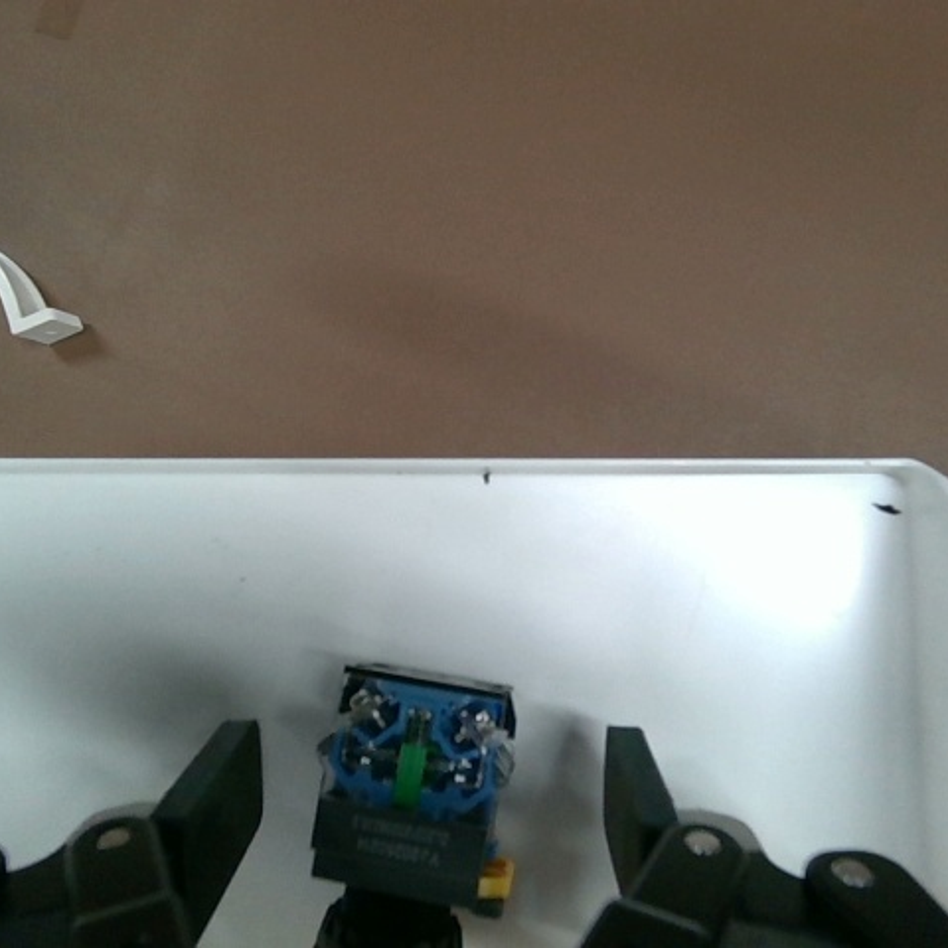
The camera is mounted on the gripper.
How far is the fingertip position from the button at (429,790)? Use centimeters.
1.5 cm
